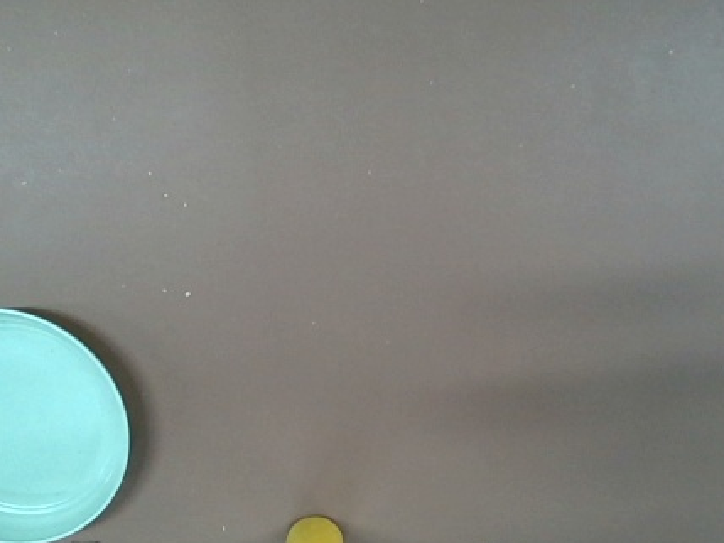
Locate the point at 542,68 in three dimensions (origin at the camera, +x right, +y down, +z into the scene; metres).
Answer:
(0.131, -0.147, 0.492)

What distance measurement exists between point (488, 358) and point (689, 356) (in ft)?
0.525

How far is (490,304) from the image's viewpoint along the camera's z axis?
512 mm

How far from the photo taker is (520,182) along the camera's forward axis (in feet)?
1.646

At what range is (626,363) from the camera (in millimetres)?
520

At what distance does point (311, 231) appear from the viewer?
50.4 centimetres

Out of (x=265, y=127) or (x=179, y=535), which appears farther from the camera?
(x=179, y=535)

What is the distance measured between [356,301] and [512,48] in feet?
0.714

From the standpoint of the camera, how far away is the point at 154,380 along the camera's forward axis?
1.699 ft

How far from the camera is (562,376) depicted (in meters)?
0.520

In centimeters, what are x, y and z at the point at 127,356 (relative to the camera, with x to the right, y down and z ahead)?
(-18.9, 6.9, 51.5)

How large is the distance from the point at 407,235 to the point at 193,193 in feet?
0.545

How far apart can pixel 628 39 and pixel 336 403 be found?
0.349 meters

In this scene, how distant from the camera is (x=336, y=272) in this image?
20.00 inches

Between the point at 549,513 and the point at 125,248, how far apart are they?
0.407 meters

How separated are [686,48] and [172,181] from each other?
389 mm

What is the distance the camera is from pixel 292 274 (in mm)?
508

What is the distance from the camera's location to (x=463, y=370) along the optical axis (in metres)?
0.519

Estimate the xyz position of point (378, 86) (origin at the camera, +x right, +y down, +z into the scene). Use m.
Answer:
(0.012, -0.135, 0.492)

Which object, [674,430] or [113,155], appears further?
[674,430]
